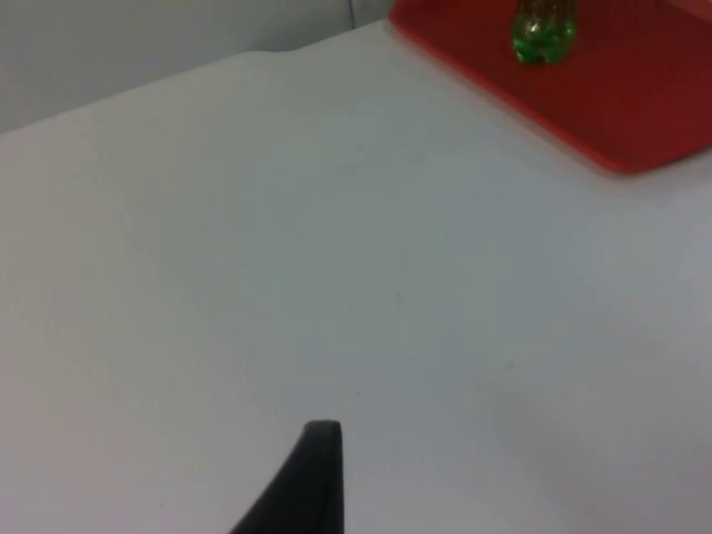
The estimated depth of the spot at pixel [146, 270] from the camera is 54.5cm.
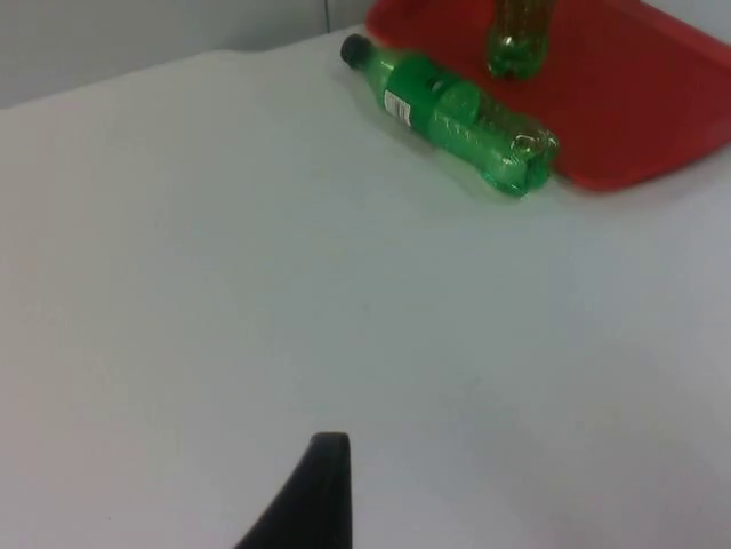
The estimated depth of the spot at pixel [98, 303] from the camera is 51.1cm.
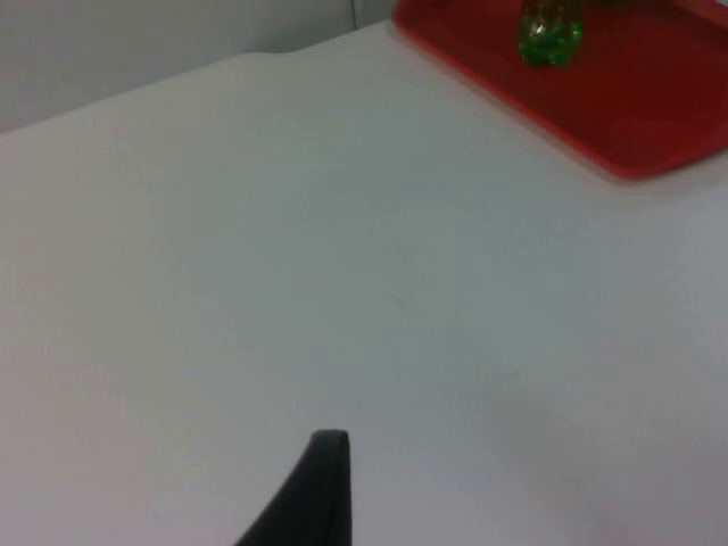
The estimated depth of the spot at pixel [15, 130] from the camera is 68.5cm.
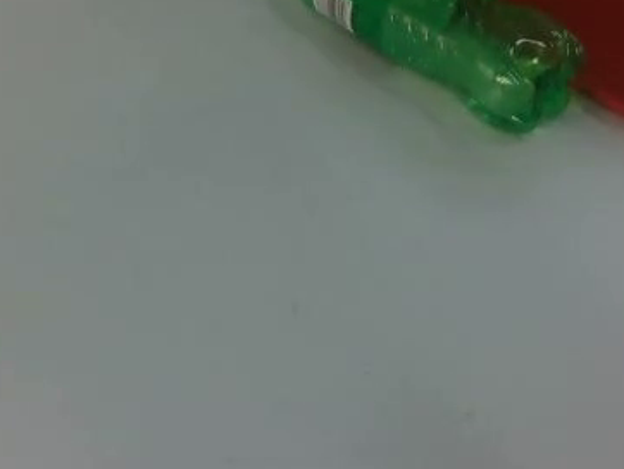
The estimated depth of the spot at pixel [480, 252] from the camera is 52.4cm.
